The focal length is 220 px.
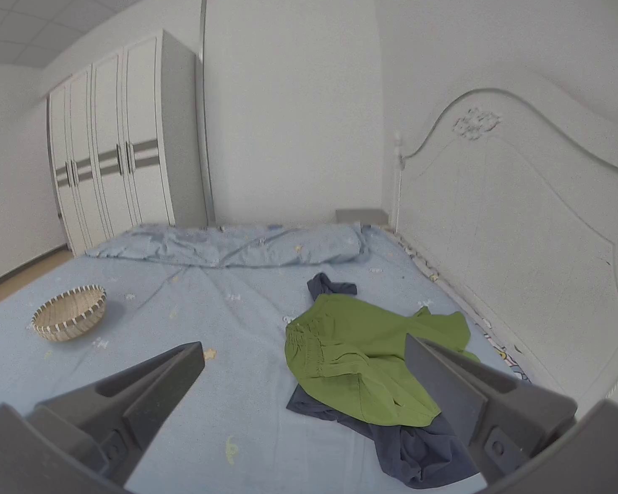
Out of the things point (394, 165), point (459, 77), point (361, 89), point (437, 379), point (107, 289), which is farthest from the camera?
point (361, 89)

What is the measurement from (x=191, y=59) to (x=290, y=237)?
71.79 inches

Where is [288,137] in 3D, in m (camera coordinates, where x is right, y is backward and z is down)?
(-0.166, -1.665, -0.901)

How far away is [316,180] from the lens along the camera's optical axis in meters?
1.784

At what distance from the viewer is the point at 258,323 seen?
1.869 ft

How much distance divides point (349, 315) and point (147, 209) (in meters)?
1.652

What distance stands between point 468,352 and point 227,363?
0.552 m

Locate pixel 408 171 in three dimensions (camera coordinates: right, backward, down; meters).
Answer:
(0.528, -1.060, -0.393)

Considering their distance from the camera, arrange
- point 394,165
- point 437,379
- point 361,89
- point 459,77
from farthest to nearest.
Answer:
point 361,89, point 394,165, point 459,77, point 437,379

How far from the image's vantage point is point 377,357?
0.403 metres

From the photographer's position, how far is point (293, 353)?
42.4 centimetres

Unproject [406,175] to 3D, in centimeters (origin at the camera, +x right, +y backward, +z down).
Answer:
(52.9, -107.9, -38.1)

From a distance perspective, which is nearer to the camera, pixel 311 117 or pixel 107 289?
pixel 107 289

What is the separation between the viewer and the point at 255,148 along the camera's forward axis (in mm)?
1701

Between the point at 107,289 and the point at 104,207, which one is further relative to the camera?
the point at 104,207

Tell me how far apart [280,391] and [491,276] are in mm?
610

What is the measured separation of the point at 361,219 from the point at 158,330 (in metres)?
1.370

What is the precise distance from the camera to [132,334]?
479 millimetres

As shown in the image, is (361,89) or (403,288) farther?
(361,89)

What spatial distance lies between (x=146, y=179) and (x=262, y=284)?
131.2 cm

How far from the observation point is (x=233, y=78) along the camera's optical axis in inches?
58.10

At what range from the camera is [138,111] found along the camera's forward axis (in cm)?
111.6

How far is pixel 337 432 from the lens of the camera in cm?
30.2
